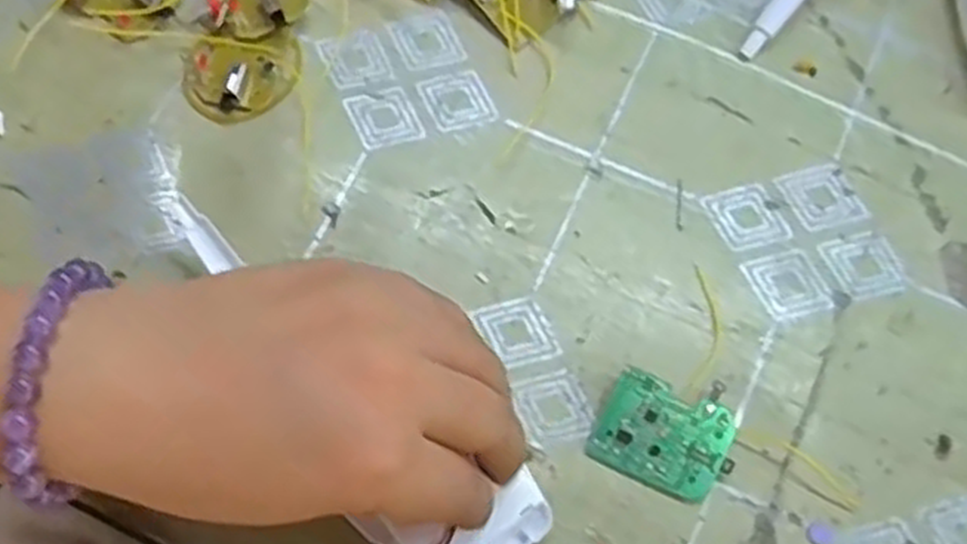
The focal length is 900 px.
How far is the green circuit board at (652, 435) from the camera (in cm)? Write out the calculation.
Edge pixels: (598, 410), (725, 463)
Physical size ≈ 4.7 cm
Size in the image = √((725 − 598)² + (463 − 410)²) = 138 px
Depth = focal length × physical size / size in the image = 900 × 4.7 / 138 = 30.7 cm
